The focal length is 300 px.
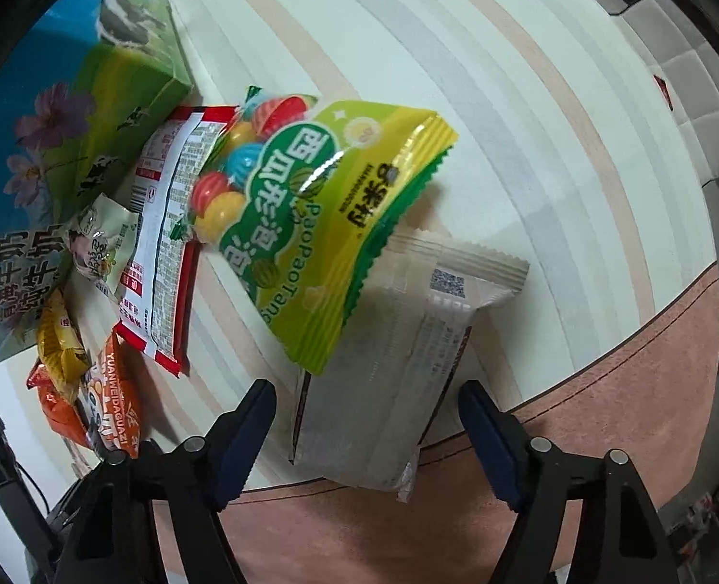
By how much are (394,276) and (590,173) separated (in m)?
0.093

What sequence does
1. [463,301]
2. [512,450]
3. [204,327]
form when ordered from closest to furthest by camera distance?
1. [512,450]
2. [463,301]
3. [204,327]

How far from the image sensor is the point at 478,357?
0.362 feet

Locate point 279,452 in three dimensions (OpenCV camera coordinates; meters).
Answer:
(-0.044, 0.088, 0.143)

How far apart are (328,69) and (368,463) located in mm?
158

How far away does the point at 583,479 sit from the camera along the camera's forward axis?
0.046 m

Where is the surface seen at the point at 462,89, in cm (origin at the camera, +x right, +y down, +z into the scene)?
(3.8, -7.7, 8.9)

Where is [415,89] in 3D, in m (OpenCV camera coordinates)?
(0.021, -0.076, 0.092)

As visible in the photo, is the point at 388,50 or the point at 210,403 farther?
the point at 210,403

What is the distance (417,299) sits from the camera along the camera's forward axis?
0.291 ft

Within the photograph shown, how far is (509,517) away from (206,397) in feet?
0.650

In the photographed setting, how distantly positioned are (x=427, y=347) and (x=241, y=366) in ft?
0.293

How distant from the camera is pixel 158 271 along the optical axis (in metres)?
0.124

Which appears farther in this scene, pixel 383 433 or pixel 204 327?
pixel 204 327

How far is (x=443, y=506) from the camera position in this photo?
0.131 m

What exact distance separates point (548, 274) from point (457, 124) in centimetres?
6.6

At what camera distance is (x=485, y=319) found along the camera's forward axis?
10.7cm

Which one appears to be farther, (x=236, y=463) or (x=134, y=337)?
(x=134, y=337)

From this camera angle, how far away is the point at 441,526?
135 mm

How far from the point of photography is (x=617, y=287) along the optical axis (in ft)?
0.302

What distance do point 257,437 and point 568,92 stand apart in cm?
18.1

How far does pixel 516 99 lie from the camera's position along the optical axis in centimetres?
8.6

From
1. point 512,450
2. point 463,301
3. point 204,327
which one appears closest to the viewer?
point 512,450
